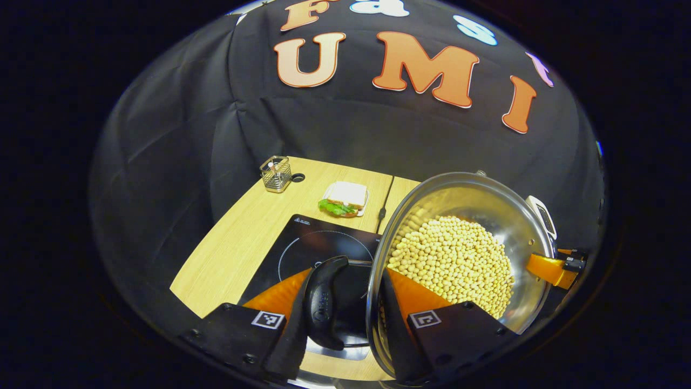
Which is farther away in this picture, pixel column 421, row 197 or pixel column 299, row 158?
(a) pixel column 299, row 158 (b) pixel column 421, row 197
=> (a) pixel column 299, row 158
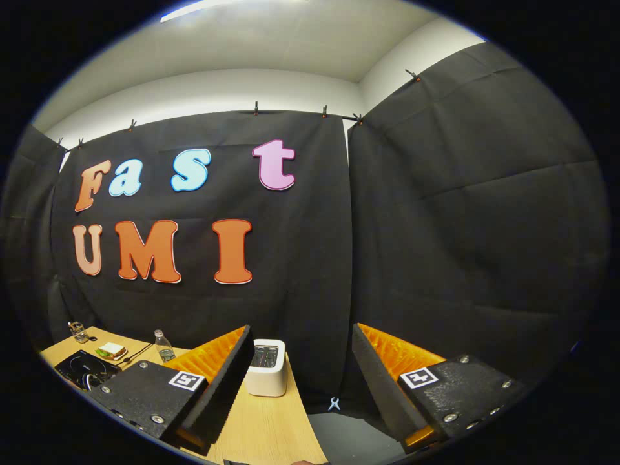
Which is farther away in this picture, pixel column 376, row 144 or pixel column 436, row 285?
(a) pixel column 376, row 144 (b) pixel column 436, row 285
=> (a) pixel column 376, row 144
